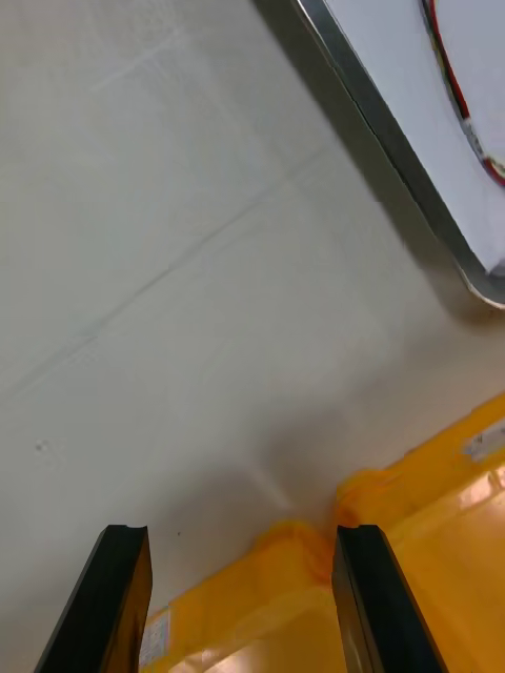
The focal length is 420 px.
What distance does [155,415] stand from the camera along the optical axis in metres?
0.26

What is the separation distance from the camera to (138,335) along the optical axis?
24.9cm

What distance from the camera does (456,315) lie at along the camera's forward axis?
0.840 feet

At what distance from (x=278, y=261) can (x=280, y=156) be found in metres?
0.06

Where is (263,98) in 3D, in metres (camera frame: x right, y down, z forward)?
(0.011, -0.129, 0.223)

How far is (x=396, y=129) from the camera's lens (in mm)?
201

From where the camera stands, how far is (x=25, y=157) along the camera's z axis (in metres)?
0.22

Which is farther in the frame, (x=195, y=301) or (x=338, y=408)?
(x=338, y=408)

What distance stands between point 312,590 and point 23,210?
10.19 inches

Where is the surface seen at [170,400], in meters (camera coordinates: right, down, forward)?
(-0.045, 0.040, 0.259)

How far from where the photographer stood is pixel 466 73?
0.22m

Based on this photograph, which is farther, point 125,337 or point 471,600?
point 471,600

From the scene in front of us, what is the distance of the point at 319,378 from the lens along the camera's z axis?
0.26 metres

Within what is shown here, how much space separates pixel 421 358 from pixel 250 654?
9.93 inches

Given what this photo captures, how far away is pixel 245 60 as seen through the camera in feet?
0.72

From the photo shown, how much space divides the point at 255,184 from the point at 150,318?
9.8 centimetres

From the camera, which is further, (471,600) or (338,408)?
(471,600)
